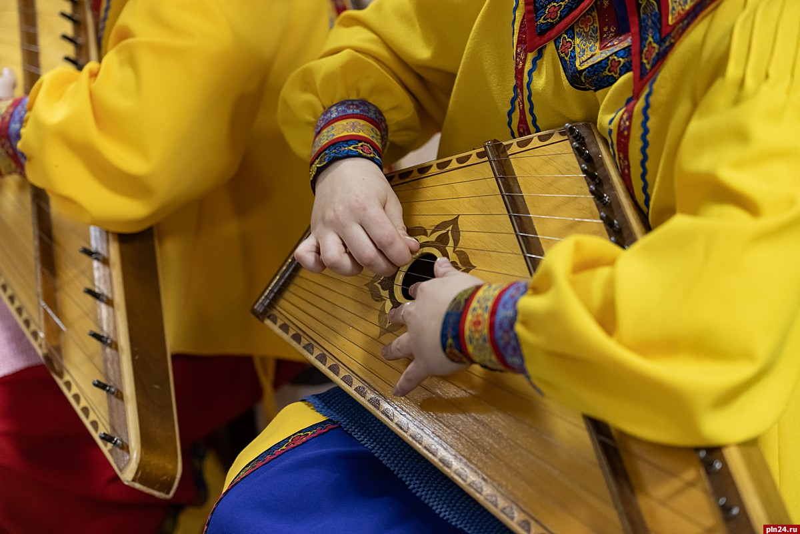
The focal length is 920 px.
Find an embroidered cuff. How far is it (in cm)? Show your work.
Location: (485, 326)
Edge pixels: (480, 365), (491, 284)
Apparent size = √((491 − 480)² + (365 − 284)²) = 82 px
Actual size ≈ 6.5 cm
Depth = focal length × actual size / apparent size = 920 × 6.5 / 82 = 72.9 cm
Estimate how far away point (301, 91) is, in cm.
105.1
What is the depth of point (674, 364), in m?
0.664
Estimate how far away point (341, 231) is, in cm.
89.3
